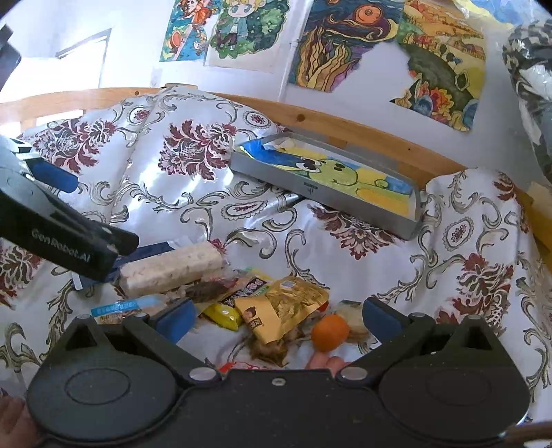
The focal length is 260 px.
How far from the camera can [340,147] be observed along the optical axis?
60.9cm

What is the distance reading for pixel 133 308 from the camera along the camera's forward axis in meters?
0.20

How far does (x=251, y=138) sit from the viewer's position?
0.53 metres

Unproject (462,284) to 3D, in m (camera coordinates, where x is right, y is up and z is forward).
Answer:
(0.222, -0.057, 0.253)

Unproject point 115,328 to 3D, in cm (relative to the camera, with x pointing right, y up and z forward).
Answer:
(-5.7, -3.2, 7.3)

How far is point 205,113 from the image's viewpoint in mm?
512

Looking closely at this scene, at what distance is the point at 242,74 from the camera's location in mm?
677

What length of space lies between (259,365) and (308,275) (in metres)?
0.16

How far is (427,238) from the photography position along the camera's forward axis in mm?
350

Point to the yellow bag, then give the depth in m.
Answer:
(286, 307), 0.246 m

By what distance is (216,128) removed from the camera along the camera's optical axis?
1.660ft

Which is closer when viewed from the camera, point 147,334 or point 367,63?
point 147,334

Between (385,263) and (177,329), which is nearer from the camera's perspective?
(177,329)

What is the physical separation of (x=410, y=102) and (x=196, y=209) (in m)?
0.59

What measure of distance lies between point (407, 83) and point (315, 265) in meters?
0.56

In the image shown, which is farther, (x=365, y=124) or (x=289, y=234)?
(x=365, y=124)

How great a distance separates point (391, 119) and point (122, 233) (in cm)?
66.8

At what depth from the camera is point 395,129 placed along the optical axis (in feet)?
1.94
